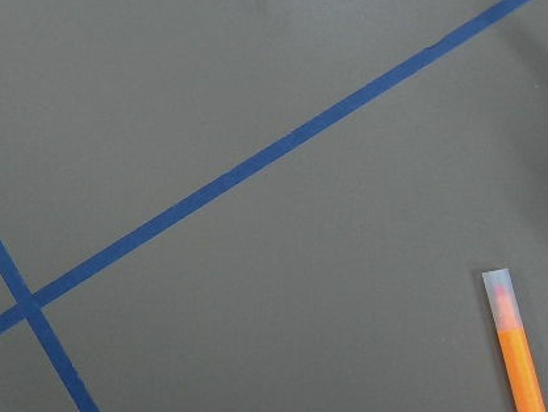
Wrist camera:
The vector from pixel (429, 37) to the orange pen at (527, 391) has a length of 228 millimetres.
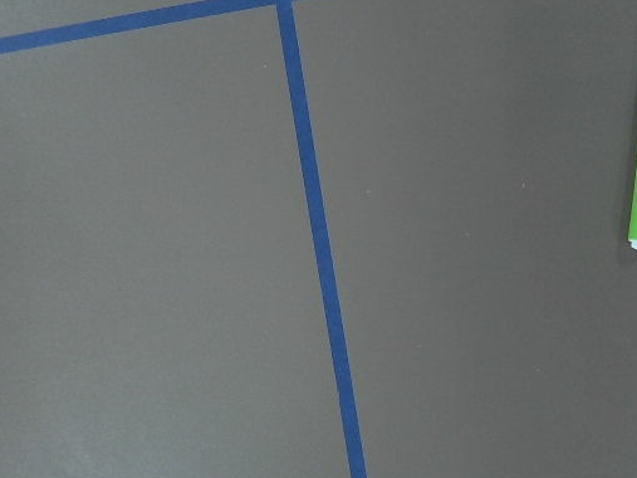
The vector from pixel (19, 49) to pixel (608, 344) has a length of 422 millimetres.
